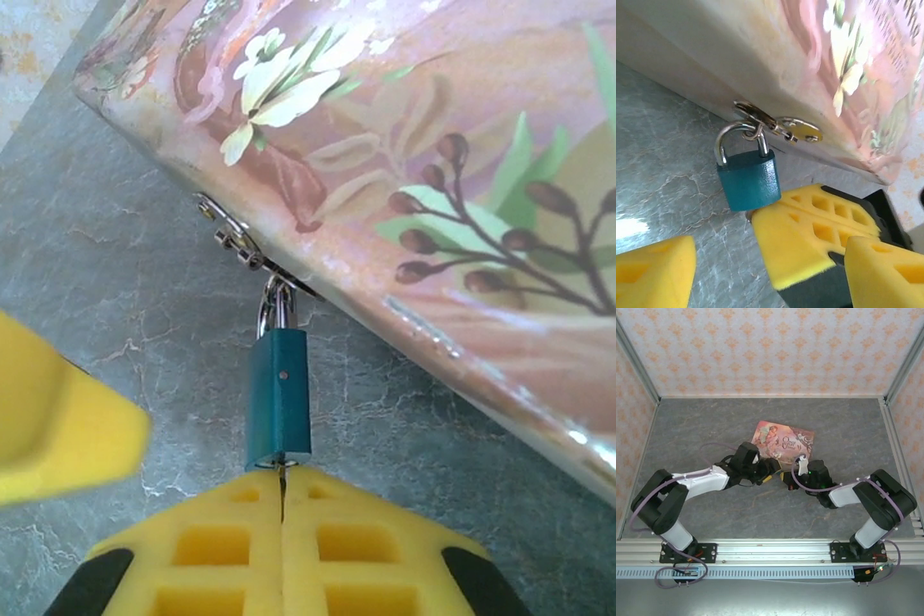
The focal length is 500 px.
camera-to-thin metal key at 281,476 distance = 3.4 inches
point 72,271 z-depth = 12.1 inches
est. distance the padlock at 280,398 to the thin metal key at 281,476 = 0.6 inches
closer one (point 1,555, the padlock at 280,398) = the padlock at 280,398
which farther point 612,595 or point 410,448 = point 410,448
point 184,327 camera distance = 8.5 inches
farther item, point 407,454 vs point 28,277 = point 28,277
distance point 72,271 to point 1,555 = 6.3 inches
